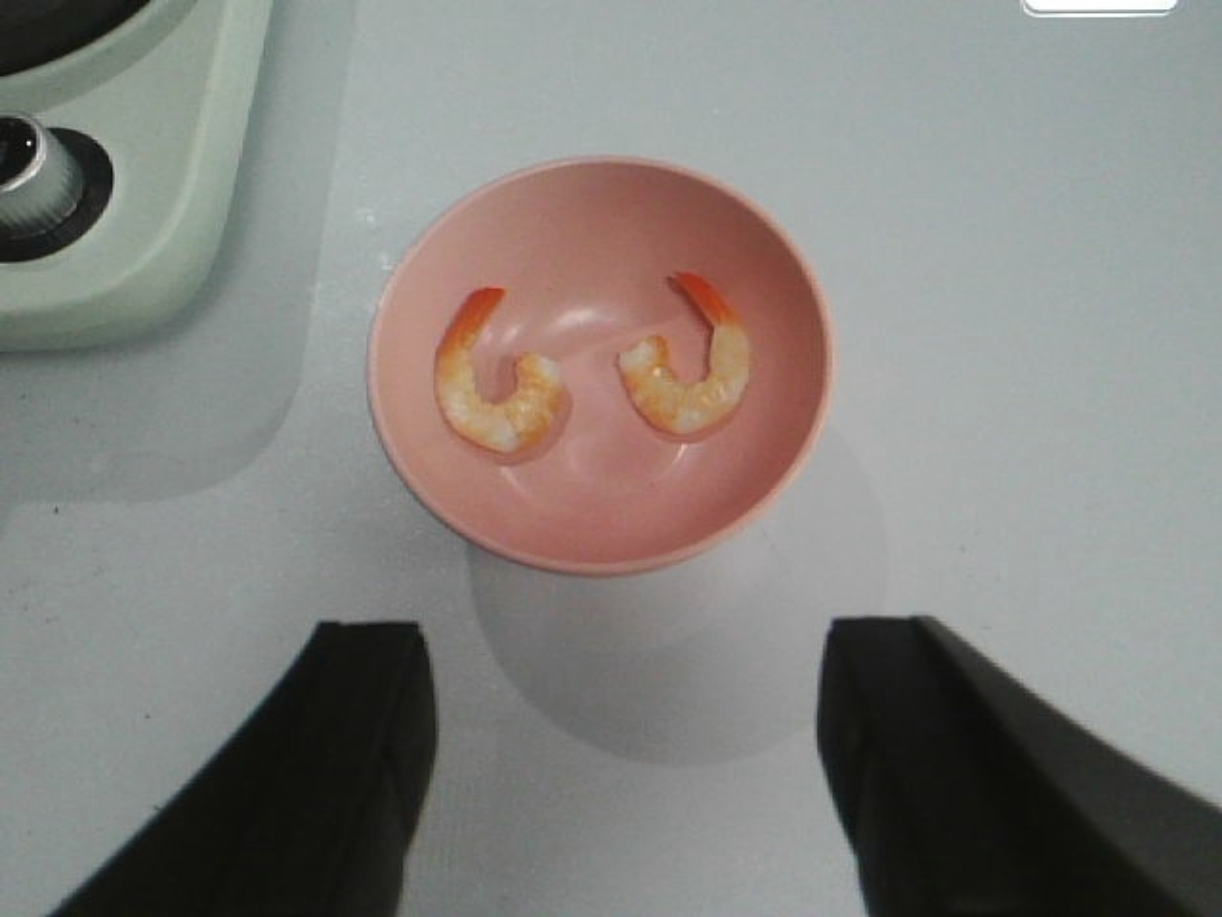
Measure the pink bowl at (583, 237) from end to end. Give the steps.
Real size: about 13.4 cm
Edge pixels: (369, 365), (831, 365)
Size in pixels = 831 - 369 = 462 px
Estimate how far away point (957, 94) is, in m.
0.38
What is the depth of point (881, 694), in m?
0.10
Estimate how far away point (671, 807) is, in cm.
27.9
